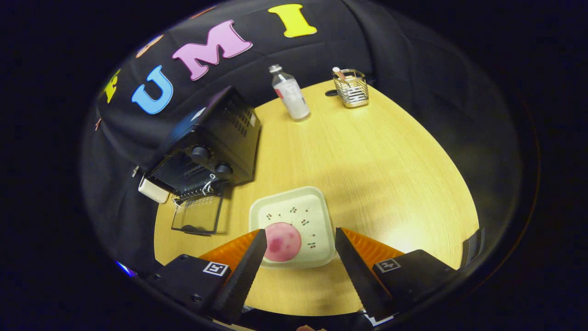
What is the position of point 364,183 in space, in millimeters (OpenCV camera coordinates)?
(108, 22, 232)

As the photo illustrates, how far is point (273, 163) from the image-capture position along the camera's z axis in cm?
34.6

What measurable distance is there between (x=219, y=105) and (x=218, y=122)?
0.058 metres

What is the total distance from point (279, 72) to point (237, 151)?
24.1 cm

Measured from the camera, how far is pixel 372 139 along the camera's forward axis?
27.6 cm

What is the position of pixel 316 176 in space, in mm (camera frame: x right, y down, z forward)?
(34, 11, 277)

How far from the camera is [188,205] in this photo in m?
0.393

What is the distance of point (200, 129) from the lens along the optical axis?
0.679 feet

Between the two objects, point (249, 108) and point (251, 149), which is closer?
point (251, 149)

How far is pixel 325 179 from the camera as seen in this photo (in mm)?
266

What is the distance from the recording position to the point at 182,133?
0.216 m

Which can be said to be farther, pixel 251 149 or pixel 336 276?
pixel 251 149

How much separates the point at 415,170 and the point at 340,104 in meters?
0.303

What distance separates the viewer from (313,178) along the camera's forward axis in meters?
0.279

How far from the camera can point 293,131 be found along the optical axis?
393 mm

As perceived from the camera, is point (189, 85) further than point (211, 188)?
Yes

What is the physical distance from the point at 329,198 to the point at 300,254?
0.114 meters

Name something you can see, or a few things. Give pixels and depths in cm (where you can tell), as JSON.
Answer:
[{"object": "clear bottle", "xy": [290, 94]}, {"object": "food", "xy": [282, 241], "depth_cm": 22.3}, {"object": "yellow wooden counter", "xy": [367, 174], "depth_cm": 23.8}, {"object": "pale block", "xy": [154, 189]}, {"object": "square cream plate", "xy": [294, 216], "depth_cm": 24.6}, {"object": "wire holder", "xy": [351, 87]}]
